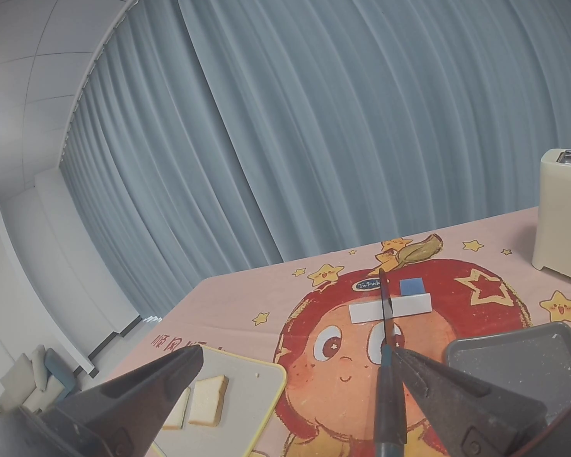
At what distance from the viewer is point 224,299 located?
51.8 cm

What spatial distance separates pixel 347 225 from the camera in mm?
981

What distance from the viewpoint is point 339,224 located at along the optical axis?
39.90 inches

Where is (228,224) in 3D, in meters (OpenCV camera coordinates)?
(-0.348, -0.030, 1.211)

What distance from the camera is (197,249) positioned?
1473 millimetres

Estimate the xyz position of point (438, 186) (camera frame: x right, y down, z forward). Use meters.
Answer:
(0.673, -0.204, 0.746)

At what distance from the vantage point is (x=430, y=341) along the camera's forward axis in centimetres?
17.9

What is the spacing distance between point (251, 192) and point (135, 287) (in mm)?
2395

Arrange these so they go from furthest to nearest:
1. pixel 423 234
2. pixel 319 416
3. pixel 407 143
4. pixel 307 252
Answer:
pixel 307 252, pixel 407 143, pixel 423 234, pixel 319 416

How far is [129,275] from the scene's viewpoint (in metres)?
2.20

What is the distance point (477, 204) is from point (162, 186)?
74.63 inches

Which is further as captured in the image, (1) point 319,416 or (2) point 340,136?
(2) point 340,136

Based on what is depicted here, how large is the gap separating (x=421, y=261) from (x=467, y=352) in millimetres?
205

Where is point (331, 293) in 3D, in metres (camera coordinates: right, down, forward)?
(0.085, 0.121, 0.354)

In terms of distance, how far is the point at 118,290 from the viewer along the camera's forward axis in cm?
255.6

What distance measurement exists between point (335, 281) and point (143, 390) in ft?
1.23

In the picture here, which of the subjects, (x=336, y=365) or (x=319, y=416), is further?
(x=336, y=365)

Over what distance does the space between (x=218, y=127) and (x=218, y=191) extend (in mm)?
361

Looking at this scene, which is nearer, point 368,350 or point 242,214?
point 368,350

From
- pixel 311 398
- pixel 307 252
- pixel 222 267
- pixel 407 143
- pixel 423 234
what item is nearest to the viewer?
pixel 311 398

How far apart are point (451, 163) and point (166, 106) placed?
158.5 cm

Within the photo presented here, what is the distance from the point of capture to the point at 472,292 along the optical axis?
0.20 meters

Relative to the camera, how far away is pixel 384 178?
0.83 m
